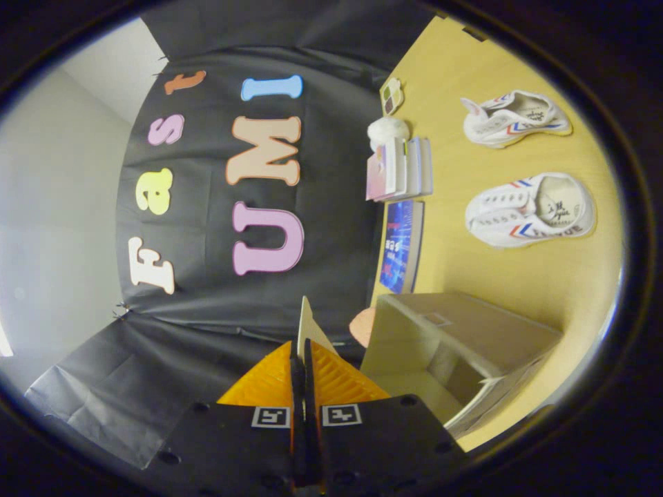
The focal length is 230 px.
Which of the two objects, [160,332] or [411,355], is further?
[160,332]

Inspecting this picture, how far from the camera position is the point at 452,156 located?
1.372 feet

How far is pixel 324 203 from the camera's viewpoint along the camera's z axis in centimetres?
91.3

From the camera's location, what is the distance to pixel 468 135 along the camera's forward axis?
339mm

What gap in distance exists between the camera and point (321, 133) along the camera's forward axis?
865mm

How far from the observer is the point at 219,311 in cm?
92.7

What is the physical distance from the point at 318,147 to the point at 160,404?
1.358 metres

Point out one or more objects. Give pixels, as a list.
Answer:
- table (543,276)

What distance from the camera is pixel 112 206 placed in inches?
31.58

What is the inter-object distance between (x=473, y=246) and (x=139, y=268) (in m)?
1.346

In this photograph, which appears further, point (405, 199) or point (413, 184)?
point (405, 199)

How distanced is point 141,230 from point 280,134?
856 millimetres

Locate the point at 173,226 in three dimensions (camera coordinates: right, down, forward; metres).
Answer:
(-0.717, -0.128, 0.851)

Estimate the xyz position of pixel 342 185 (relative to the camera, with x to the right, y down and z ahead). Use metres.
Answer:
(0.053, -0.300, 0.909)

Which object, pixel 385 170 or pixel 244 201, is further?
pixel 244 201

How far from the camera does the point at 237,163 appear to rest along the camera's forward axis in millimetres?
846

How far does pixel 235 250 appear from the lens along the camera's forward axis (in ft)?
2.964

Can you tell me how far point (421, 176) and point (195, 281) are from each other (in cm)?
101.3
